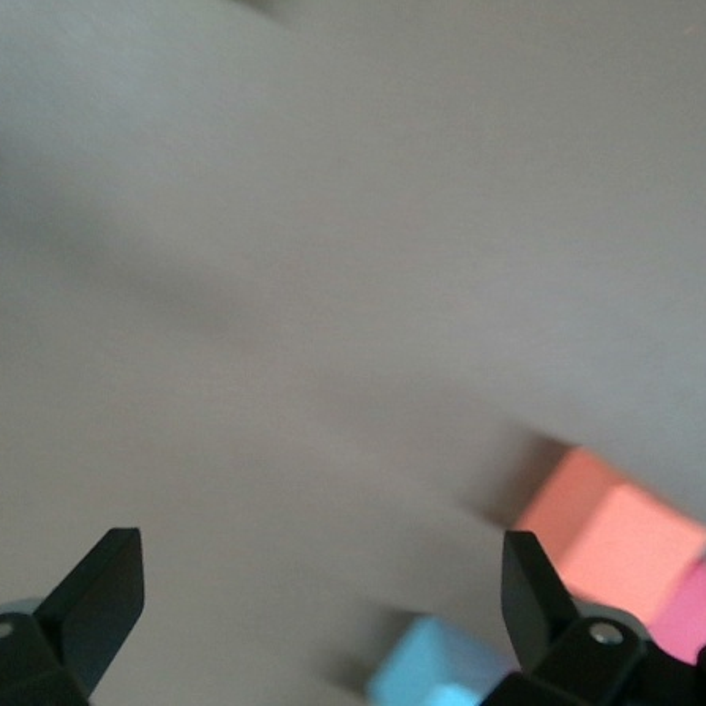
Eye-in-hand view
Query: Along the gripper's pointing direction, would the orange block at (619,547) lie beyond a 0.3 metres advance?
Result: No.
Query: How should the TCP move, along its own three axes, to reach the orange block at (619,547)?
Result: The gripper should go 14.2 centimetres right, 5.9 centimetres down and 14.0 centimetres forward.
